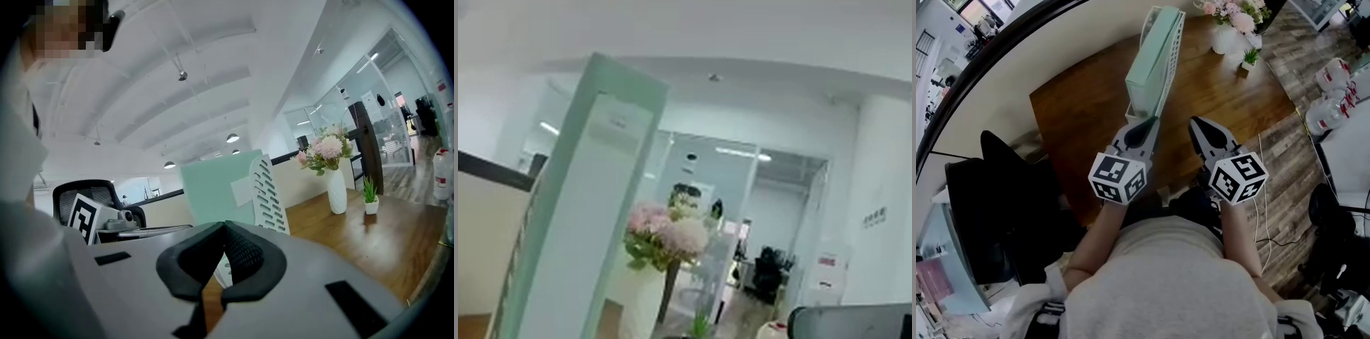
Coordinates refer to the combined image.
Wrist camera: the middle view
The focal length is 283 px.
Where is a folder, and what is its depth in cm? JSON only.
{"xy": [581, 213], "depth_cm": 11.2}
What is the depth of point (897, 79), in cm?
135.2
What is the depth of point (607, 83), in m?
0.114
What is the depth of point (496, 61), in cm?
276.2
